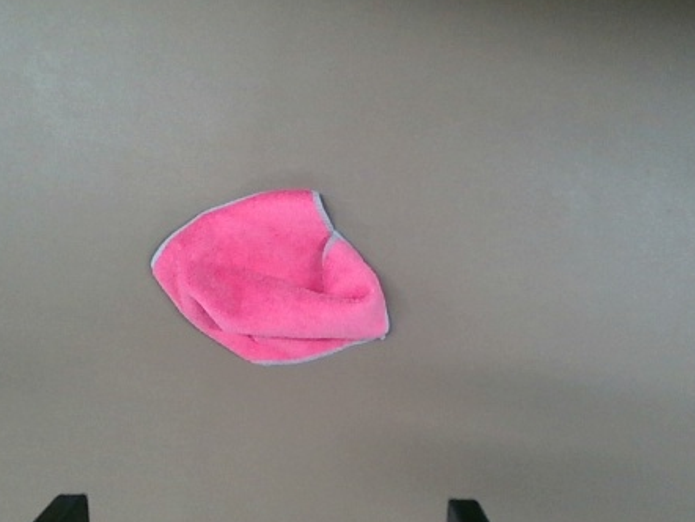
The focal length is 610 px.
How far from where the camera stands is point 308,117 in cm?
54.6

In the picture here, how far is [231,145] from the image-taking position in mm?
544

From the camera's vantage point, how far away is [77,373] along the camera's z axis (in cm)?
55.4

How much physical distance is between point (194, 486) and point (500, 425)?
11.80 inches

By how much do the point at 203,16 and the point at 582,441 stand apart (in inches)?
20.60

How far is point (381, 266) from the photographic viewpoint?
56.1 cm

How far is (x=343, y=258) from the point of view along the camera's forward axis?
54.9cm

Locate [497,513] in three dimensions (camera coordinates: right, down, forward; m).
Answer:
(0.145, 0.245, 0.586)

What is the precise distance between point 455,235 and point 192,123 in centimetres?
25.6

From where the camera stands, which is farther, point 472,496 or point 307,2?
point 472,496

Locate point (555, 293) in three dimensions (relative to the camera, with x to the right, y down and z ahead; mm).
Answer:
(191, 30, 571)

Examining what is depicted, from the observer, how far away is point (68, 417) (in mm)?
557

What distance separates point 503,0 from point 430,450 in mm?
412

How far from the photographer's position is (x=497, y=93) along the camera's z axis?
55.2 centimetres

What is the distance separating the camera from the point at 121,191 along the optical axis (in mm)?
543

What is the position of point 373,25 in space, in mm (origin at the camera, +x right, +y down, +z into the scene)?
(22, -205, 542)

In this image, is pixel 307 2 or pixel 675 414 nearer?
pixel 307 2

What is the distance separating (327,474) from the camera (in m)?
0.575

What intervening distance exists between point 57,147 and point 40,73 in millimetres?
66

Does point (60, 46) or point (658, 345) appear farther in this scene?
point (658, 345)

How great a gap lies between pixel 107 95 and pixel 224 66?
0.350ft
